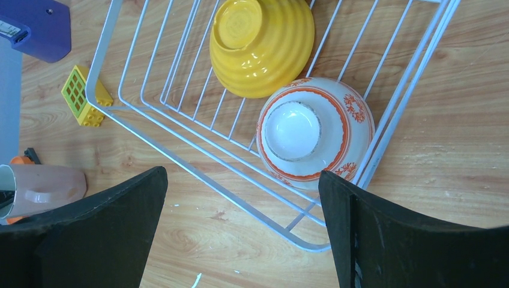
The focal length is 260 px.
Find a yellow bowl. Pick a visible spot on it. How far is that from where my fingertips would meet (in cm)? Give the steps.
Where the fingertips would meet: at (241, 173), depth ≈ 14.9 cm
Yellow bowl: at (264, 45), depth ≈ 24.1 cm
Forward = object depth − fingertip depth = 24.1 − 14.9 = 9.2 cm
Right of the fingertips ≈ 1.8 cm
Down from the fingertips ≈ -10.9 cm
Distance = √(forward² + right² + down²) = √(9.2² + 1.8² + (-10.9)²) = 14.4 cm
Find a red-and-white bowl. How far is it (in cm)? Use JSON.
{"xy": [315, 135], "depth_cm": 19.5}
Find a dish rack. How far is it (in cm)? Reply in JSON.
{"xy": [198, 173], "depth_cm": 21.5}
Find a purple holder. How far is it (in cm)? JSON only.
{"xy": [36, 27], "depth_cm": 48.2}
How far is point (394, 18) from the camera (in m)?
0.249
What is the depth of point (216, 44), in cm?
25.6
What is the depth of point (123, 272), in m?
0.100
